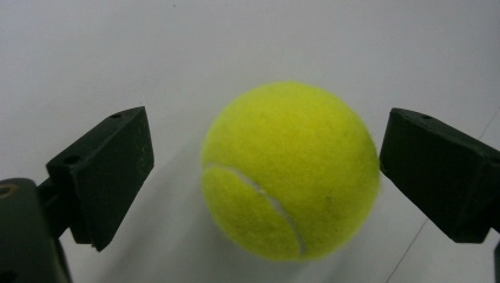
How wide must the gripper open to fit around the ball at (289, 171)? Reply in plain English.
A gripper closing on the ball at (289, 171) needs an opening of about 2.2 in.
